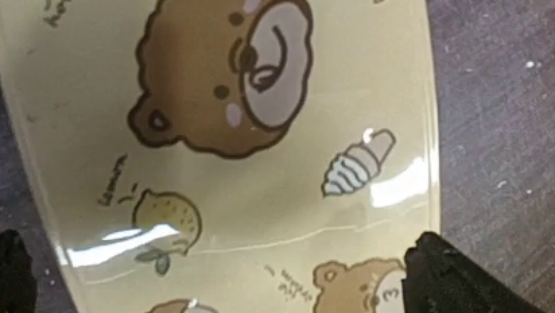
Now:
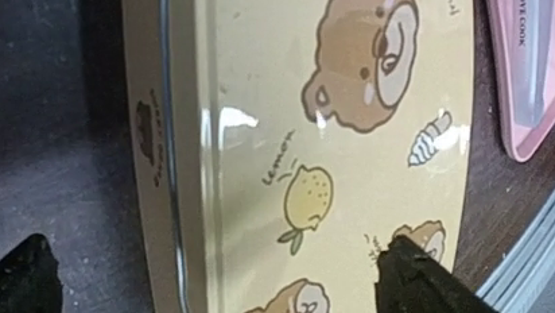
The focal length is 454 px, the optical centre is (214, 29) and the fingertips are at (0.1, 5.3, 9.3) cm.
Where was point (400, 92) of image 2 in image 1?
[291, 110]
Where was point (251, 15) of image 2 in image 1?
[47, 49]
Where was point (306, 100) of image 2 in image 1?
[136, 125]
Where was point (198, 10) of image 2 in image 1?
out of view
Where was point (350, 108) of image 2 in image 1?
[206, 132]
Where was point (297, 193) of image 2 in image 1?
[147, 217]
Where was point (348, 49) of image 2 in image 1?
[188, 67]
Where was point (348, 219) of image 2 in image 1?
[233, 248]
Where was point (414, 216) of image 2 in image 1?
[347, 252]
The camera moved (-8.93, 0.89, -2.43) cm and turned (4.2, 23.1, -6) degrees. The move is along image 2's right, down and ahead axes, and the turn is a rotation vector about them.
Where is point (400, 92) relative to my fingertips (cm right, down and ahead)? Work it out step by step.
Same point in image 1: (291, 110)
Lens distortion: noticeable, but triangulation still works here
Corrected for the turn = (291, 110) rotated by (-4.2, -23.1, 6) degrees = (94, 145)
Parallax in x = 94 - 400 = -306 px
Pixels from centre = 94 - 214 = -120 px
Depth = (focal length × move right - pixels from centre × move ahead) / parallax = (454 × (-8.93) - (-120) × (-2.43)) / (-306) = (-4054.22 - 291.6) / (-306) = -4345.82 / (-306) = 14.2 cm
Right of the camera ≈ 6.2 cm
Down from the camera ≈ 2.1 cm
Offset = (right, down, depth) - fingertips = (6.2, 2.1, 14.2) - (0.1, 5.3, 9.3) = (6.1, -3.2, 4.9) cm
Between the fingers? no
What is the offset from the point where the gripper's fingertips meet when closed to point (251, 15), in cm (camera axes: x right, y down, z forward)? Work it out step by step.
Same point in image 1: (47, 49)
Lens distortion: small
Corrected for the turn = (47, 49) rotated by (-4.2, -23.1, 6) degrees = (-219, 59)
Parallax in x = -219 - 251 = -470 px
Pixels from centre = -219 - 214 = -433 px
Depth = (focal length × move right - pixels from centre × move ahead) / parallax = (454 × (-8.93) - (-433) × (-2.43)) / (-470) = (-4054.22 - 1052.19) / (-470) = -5106.41 / (-470) = 10.9 cm
Right of the camera = (x - centre x) × depth / focal length = (251 - 214) × 10.9 / 454 = 0.9 cm
Down from the camera = (y - centre y) × depth / focal length = (15 - 29) × 10.9 / 454 = -0.3 cm
Offset = (right, down, depth) - fingertips = (0.9, -0.3, 10.9) - (0.1, 5.3, 9.3) = (0.8, -5.6, 1.6) cm
Between the fingers? no
